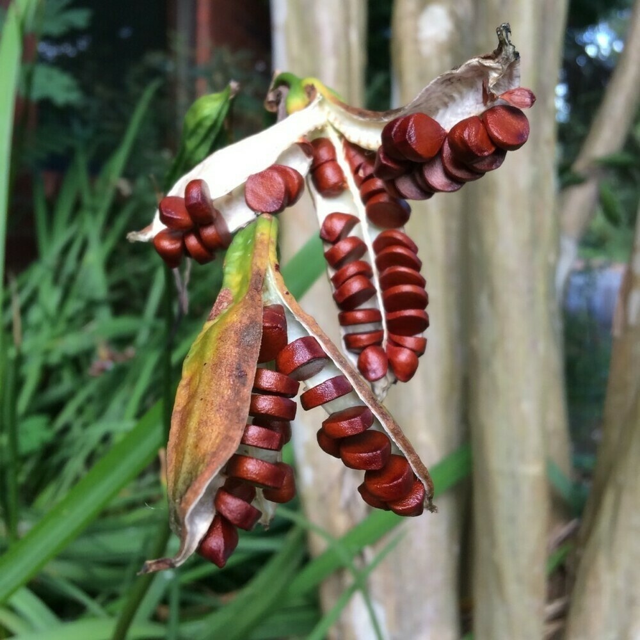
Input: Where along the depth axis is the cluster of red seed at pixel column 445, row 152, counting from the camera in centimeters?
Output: 12.8
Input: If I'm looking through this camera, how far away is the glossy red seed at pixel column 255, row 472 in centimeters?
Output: 10.9
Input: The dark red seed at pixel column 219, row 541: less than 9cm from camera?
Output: no
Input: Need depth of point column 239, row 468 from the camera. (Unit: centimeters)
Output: 10.9
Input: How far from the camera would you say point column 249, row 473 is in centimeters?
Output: 10.9
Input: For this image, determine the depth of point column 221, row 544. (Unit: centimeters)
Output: 11.0
